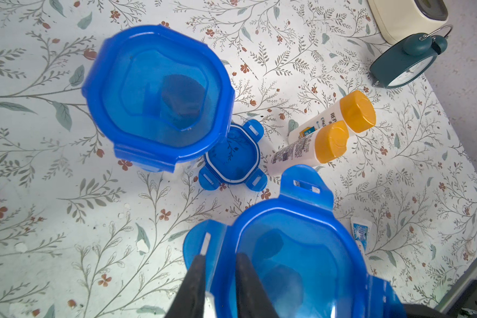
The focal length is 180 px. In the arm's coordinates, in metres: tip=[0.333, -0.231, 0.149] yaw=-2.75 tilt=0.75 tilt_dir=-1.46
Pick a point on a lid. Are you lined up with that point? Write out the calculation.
Lid: pixel (133, 96)
Spot straight below the gripper: (225, 263)
Offset right in the picture ≈ -0.056 m
Offset up in the picture ≈ 0.090 m
Picture right, in the arm's axes = (cos(yaw), sin(yaw)) = (cos(-2.75), sin(-2.75)) = (-0.924, -0.382)
Picture up, in the arm's axes = (-sin(yaw), cos(yaw)) = (0.382, -0.924)
Move = offset right * picture right + offset up * picture up = -0.056 * (-0.924, -0.382) + 0.090 * (0.382, -0.924) = (0.086, -0.062) m
Target = tip + move = (0.333, -0.231) + (0.086, -0.062) = (0.419, -0.293) m
Length of the move = sqrt(0.086^2 + (-0.062)^2) = 0.106 m
Lined up (within 0.02 m)? 0.106 >= 0.02, so no
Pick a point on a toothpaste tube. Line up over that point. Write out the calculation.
Toothpaste tube: pixel (360, 225)
Spot straight below the gripper: (225, 263)
Offset right in the picture ≈ 0.258 m
Offset up in the picture ≈ 0.001 m
Picture right, in the arm's axes = (cos(yaw), sin(yaw)) = (cos(-2.75), sin(-2.75)) = (-0.924, -0.382)
Picture up, in the arm's axes = (-sin(yaw), cos(yaw)) = (0.382, -0.924)
Move = offset right * picture right + offset up * picture up = 0.258 * (-0.924, -0.382) + 0.001 * (0.382, -0.924) = (-0.238, -0.099) m
Target = tip + move = (0.333, -0.231) + (-0.238, -0.099) = (0.095, -0.330) m
Length of the move = sqrt((-0.238)^2 + (-0.099)^2) = 0.258 m
Already lined up (within 0.02 m)? 0.258 >= 0.02, so no
